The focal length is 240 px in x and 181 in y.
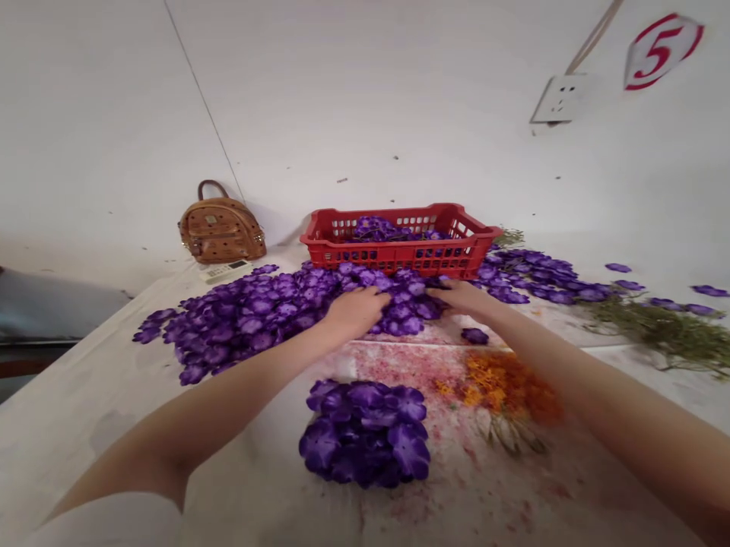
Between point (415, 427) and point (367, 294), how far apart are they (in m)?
0.213

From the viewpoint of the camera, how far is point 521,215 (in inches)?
26.98

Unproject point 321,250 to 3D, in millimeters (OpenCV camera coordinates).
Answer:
(-86, -59, 454)

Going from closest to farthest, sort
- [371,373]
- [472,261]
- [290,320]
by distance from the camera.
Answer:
[371,373]
[290,320]
[472,261]

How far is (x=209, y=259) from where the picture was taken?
0.590m

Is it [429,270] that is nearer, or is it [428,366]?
[428,366]

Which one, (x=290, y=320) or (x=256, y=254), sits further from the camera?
(x=256, y=254)

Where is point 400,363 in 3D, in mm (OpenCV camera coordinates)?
(49, 170, 353)

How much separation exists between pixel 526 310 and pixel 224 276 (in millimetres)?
624

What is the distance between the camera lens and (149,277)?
77.9cm

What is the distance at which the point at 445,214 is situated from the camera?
652 mm

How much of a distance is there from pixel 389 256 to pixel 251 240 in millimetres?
369

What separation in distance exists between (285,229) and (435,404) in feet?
2.046

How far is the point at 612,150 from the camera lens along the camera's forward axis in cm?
60.1

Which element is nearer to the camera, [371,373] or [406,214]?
[371,373]

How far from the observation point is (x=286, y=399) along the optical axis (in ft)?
0.982

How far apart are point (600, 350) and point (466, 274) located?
0.239 metres

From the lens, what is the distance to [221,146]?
19.98 inches

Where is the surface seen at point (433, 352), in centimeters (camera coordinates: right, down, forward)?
(9.9, 15.6, 37.4)

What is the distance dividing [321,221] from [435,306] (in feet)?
1.320

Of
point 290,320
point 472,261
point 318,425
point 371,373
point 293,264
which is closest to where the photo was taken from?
point 318,425

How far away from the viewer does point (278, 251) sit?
0.674m

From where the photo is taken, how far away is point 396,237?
21.79 inches
